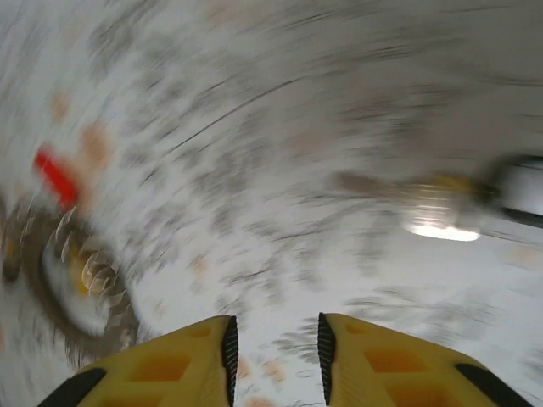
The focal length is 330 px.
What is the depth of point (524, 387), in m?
0.126
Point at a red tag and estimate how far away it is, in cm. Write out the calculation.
Pixel: (58, 178)
Edges: (38, 151), (74, 204)
Size in pixels = sqrt((74 - 38)**2 + (204 - 151)**2) = 64 px
True size ~ 4.7 cm
Distance = focal length * true size / size in pixels = 330 * 4.7 / 64 = 24.2 cm
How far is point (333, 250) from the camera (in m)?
0.147
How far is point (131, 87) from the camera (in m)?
0.174
